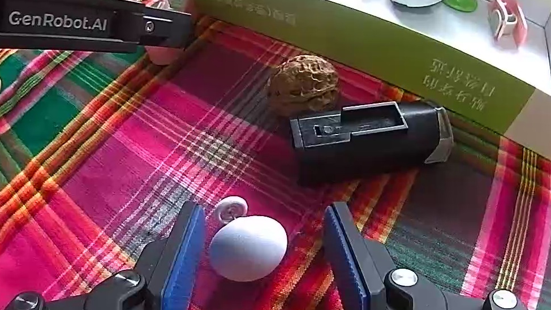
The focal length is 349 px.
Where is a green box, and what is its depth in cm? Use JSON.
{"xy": [377, 40], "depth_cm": 15.4}
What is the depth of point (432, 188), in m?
0.132
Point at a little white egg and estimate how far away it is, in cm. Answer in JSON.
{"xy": [248, 247], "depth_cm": 10.0}
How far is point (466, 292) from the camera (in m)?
0.103
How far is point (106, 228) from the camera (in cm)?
12.8
